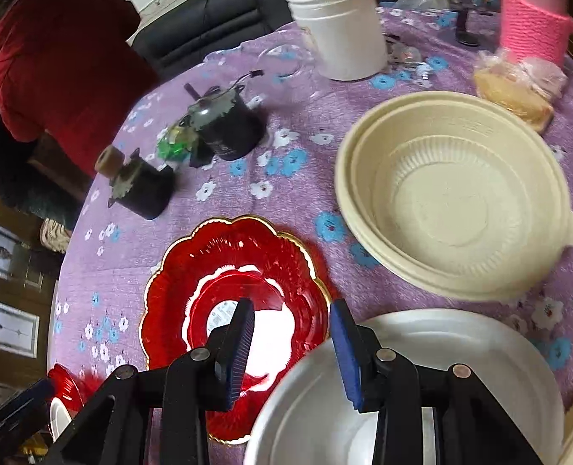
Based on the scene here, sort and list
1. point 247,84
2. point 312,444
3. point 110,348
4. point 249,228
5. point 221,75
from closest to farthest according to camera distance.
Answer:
point 312,444
point 249,228
point 110,348
point 247,84
point 221,75

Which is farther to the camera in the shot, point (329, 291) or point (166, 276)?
point (166, 276)

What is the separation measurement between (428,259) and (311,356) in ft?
0.31

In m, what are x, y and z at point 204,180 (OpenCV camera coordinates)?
(-0.086, -0.055, 0.258)

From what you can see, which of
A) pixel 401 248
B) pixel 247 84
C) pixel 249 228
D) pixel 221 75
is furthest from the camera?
pixel 221 75

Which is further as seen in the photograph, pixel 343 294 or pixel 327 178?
pixel 327 178

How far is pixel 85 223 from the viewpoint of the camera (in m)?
0.35

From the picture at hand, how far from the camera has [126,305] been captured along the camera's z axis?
241 mm

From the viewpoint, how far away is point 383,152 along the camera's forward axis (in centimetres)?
16.1

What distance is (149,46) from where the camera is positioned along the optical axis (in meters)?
0.98

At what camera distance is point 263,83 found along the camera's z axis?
280 millimetres

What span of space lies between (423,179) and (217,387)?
0.18m

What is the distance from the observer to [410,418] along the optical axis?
47 millimetres

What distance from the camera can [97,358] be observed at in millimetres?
234

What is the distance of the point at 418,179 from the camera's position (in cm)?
16.7

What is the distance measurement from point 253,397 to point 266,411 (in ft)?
0.19

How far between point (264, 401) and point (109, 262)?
10.64 inches

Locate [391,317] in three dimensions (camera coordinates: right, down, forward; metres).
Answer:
(0.047, 0.038, 0.104)

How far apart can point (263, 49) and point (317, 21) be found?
18.6cm

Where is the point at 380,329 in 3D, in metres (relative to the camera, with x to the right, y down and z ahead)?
(0.043, 0.044, 0.106)

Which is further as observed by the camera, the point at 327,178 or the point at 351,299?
the point at 327,178

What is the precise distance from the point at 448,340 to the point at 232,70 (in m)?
0.41

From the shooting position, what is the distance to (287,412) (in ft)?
0.34
